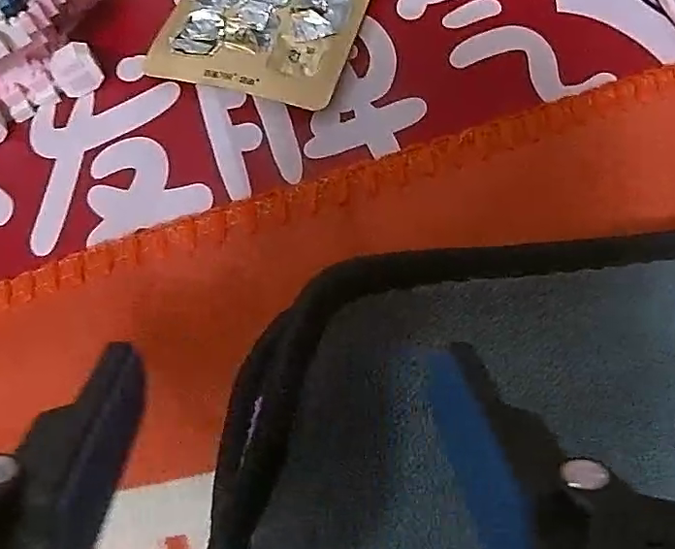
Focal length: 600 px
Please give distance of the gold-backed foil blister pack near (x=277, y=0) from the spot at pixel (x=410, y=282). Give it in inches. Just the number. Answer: 4.7
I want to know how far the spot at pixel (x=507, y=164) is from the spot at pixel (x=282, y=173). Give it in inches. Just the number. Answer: 2.8
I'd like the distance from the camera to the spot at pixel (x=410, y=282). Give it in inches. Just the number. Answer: 6.1
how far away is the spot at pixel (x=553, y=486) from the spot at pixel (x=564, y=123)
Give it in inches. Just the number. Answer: 5.4
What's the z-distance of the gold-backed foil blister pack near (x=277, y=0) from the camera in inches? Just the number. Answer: 8.0
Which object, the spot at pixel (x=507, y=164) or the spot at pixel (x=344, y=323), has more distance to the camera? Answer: spot at pixel (x=507, y=164)
